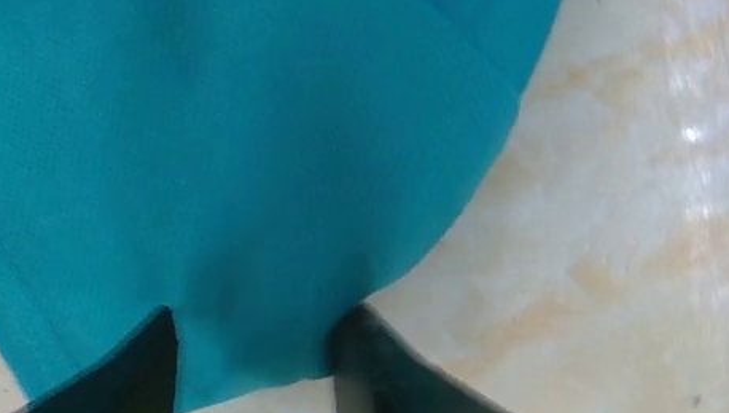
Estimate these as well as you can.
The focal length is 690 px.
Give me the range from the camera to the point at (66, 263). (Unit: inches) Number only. 6.0
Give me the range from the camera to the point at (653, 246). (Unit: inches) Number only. 5.8
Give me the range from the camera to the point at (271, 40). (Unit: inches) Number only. 5.3
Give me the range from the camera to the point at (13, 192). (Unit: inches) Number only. 5.8
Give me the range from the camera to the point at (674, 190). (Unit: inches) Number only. 5.7
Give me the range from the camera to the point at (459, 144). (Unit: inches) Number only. 5.5
